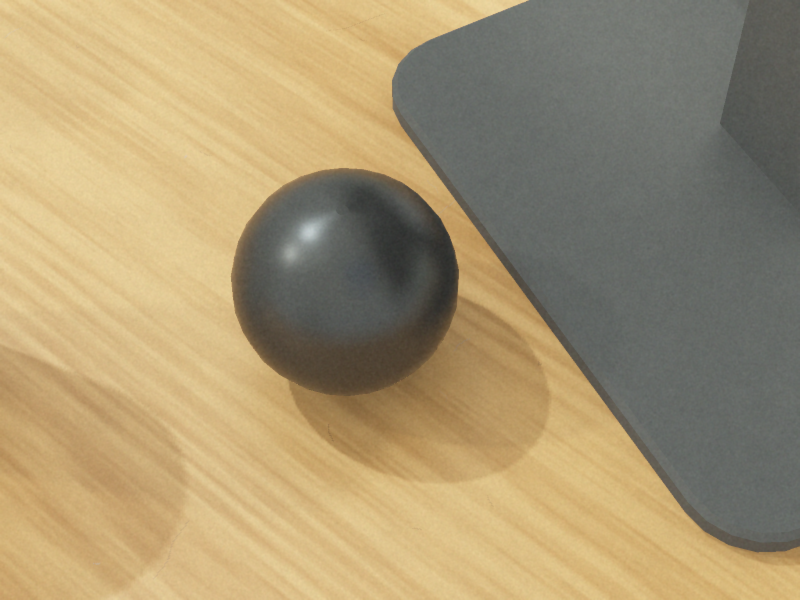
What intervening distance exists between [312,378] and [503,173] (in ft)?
0.367

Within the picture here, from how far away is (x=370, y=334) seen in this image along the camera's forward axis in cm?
44.9

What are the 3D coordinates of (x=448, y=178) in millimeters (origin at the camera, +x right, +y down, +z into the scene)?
(16, -40, 534)

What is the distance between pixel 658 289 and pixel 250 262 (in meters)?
0.131

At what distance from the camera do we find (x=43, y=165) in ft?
1.796

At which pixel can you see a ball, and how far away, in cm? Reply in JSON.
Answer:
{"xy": [345, 281], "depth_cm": 44.5}

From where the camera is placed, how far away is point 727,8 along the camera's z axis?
577mm

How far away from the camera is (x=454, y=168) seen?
534mm

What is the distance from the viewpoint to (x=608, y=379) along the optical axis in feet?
1.594

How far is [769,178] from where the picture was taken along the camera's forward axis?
53.1cm

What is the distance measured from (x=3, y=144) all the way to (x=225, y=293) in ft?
0.330

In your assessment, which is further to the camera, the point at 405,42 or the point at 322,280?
the point at 405,42

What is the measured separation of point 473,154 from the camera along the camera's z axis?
53.7cm

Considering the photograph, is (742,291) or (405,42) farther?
(405,42)

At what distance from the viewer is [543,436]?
0.486 m

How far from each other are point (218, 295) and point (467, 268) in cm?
8.0

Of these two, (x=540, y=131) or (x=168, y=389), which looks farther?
(x=540, y=131)

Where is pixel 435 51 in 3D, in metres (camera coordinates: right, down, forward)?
(0.012, -0.086, 0.564)
